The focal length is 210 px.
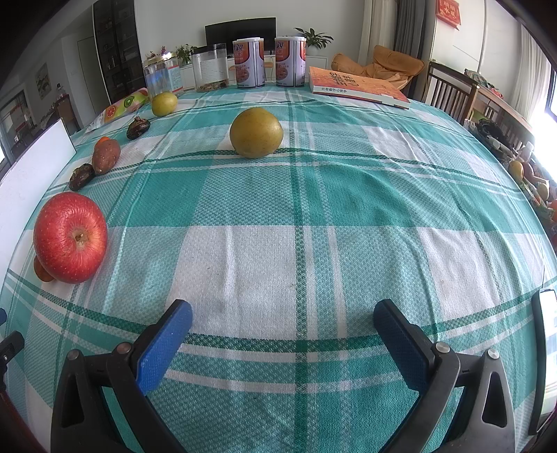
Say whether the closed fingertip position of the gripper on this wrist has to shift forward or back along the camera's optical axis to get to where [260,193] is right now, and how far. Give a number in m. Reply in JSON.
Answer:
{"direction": "forward", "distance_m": 0.034}

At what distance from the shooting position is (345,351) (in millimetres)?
95

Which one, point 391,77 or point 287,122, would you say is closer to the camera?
point 287,122

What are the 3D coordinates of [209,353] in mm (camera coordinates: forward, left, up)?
(94, 37, -58)

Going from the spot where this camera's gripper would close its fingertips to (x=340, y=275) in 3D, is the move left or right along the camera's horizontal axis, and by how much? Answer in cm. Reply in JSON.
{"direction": "right", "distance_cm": 3.3}

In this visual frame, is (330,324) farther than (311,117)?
No

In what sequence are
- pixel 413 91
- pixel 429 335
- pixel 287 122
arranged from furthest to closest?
pixel 413 91
pixel 287 122
pixel 429 335

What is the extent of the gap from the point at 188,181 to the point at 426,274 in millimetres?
205

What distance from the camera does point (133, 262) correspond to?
125 millimetres

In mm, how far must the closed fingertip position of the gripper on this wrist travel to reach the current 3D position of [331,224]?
60

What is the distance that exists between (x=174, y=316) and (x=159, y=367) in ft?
0.089

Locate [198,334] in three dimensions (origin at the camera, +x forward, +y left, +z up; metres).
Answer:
(0.100, 0.044, -0.050)

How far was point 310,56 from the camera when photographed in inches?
70.93

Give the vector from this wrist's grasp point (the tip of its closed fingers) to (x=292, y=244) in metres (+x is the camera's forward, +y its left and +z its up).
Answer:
(0.006, -0.006, 0.034)

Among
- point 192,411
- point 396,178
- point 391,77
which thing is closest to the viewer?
point 192,411

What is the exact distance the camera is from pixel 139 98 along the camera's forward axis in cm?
35.3

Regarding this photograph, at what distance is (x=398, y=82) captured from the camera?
112.0cm

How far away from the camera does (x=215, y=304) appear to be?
0.363 ft

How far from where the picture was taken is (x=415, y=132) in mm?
251

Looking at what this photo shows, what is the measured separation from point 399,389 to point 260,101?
0.395 m

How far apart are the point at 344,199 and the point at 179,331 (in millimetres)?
142

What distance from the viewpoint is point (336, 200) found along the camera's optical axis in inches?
6.25

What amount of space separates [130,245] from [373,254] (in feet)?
0.570

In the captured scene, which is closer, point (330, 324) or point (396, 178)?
point (330, 324)

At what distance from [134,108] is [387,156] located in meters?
0.544

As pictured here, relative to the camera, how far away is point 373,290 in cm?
11.5

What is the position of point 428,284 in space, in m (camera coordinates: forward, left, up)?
(0.114, -0.096, -0.029)
